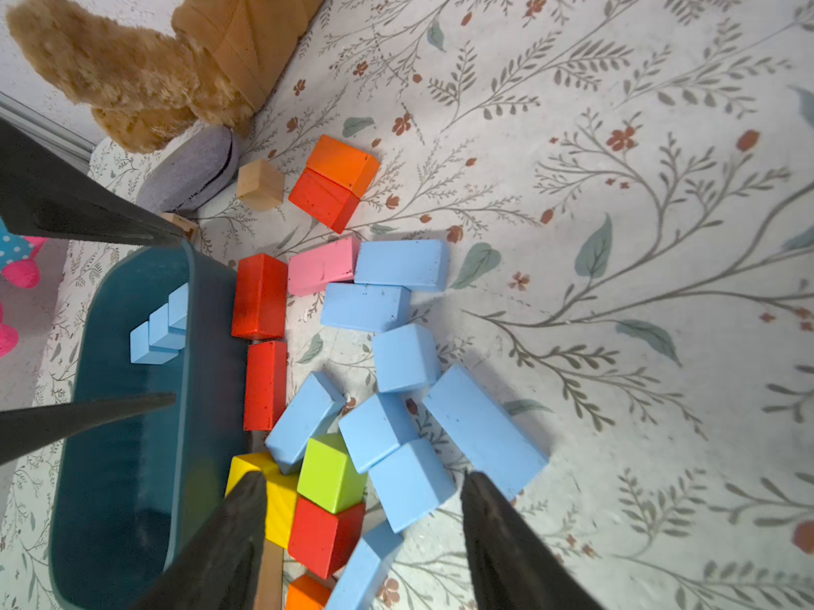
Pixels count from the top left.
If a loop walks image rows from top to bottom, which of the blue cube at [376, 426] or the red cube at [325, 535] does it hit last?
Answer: the red cube
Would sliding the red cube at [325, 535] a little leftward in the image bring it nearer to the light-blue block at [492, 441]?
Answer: no
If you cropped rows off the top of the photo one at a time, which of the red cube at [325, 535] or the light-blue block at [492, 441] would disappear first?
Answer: the light-blue block
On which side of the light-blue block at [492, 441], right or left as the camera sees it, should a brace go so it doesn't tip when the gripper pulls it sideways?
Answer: left
